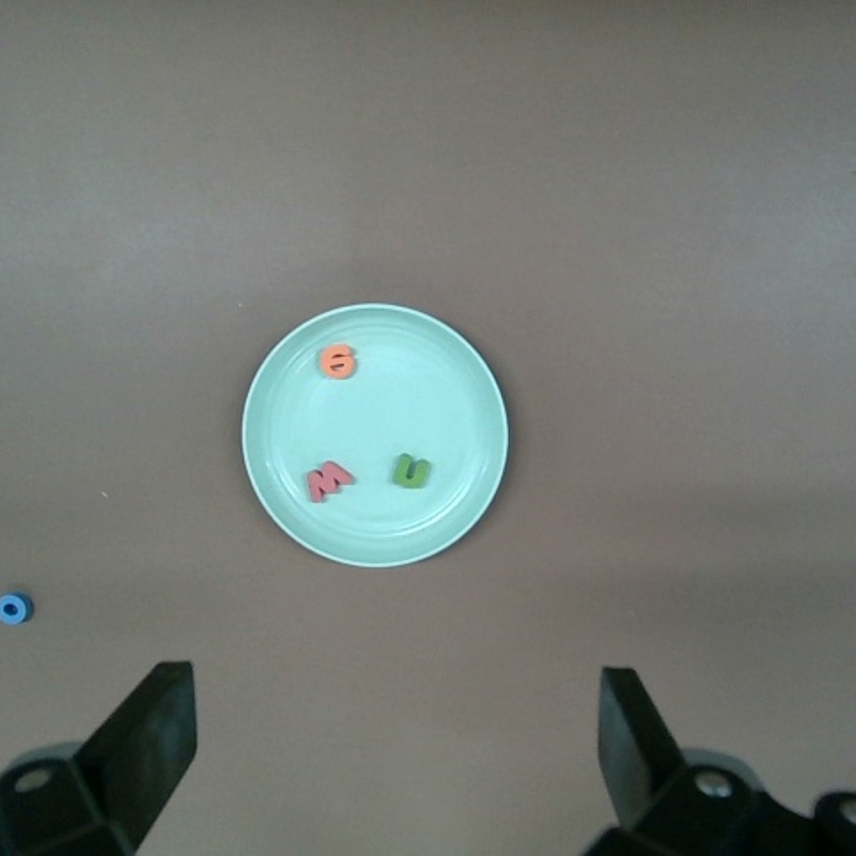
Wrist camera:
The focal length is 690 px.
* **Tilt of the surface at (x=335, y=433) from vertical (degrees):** 88
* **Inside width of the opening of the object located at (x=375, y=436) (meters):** 0.187
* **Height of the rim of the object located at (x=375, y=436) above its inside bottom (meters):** 0.019
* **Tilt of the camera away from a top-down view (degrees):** 8
